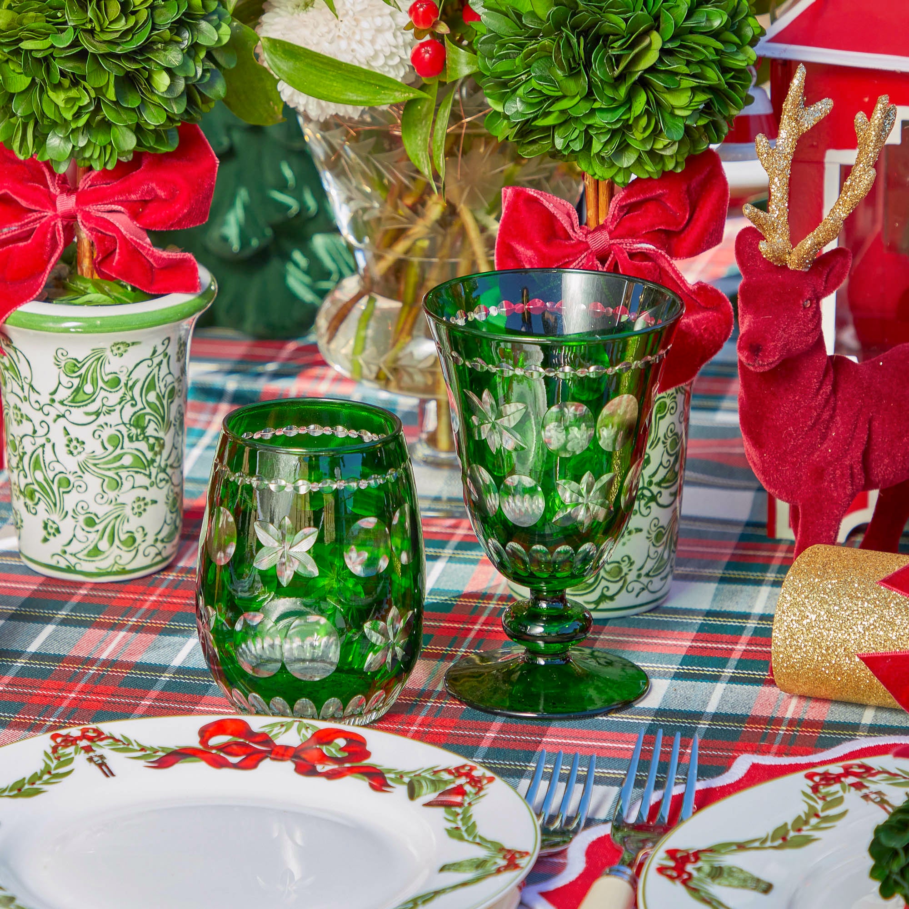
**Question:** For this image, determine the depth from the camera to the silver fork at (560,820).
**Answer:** Around 626 mm.

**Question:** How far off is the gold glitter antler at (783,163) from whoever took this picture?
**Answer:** Around 749 mm.

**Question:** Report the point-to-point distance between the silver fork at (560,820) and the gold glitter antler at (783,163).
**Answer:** Around 282 mm.

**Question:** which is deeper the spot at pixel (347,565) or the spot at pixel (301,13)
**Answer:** The spot at pixel (301,13).

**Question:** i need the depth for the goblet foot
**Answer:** Around 720 mm.

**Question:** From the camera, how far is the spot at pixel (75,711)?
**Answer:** Around 705 mm.

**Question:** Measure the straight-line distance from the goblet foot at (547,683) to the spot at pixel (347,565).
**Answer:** Around 107 mm.

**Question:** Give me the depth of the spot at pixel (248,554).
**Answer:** Around 657 mm.

